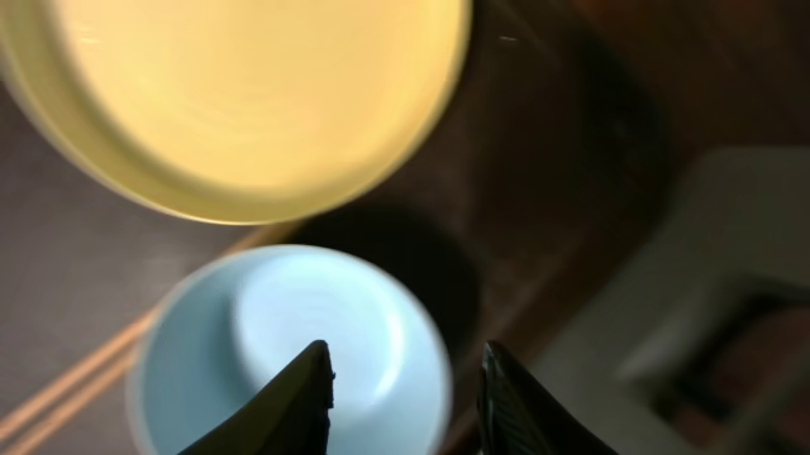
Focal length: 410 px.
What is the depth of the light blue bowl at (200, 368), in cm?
19.0
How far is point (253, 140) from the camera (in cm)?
18.6
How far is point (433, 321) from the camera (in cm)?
20.7
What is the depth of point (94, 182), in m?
0.186
